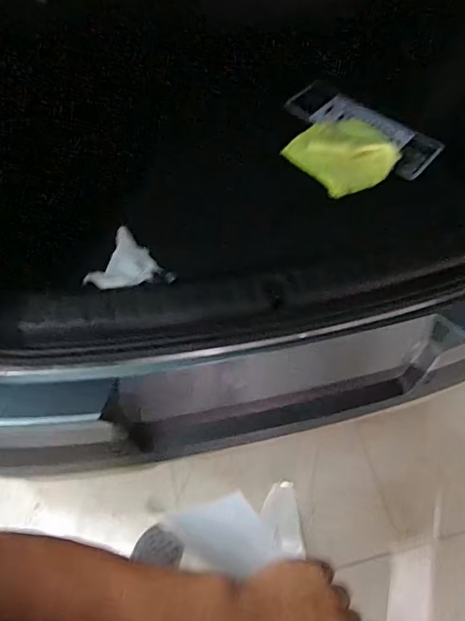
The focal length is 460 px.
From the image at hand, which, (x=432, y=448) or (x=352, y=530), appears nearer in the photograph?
(x=352, y=530)

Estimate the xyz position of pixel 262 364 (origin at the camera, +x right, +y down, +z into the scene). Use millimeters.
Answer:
(90, 158, 1364)

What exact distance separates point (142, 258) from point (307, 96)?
2.044 ft

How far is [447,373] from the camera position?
3.240 ft

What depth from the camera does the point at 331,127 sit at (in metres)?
1.049

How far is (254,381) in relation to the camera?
1.365 m

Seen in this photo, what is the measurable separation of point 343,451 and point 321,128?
897 millimetres

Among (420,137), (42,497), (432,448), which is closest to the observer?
(420,137)

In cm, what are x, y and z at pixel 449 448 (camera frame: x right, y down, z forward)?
(69.9, 44.4, 148.6)

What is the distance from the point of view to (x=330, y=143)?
1.021m

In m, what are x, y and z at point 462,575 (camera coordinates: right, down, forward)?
(0.639, 0.733, 1.279)

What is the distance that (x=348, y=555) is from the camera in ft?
4.310

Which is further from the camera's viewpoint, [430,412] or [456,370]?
[430,412]

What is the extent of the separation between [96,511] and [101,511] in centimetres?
1.4

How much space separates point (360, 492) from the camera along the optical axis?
4.489 ft

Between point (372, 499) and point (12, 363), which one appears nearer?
point (12, 363)

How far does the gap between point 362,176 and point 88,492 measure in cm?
111.7

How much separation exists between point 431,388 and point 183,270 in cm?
58.7

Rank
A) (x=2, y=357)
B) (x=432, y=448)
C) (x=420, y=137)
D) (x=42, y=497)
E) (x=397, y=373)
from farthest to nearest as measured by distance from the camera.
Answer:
(x=432, y=448)
(x=42, y=497)
(x=420, y=137)
(x=397, y=373)
(x=2, y=357)

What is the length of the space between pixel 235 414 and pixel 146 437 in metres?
0.198

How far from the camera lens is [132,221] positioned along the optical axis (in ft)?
3.058

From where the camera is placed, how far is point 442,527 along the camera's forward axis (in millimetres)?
1390

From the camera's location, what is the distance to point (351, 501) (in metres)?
1.356
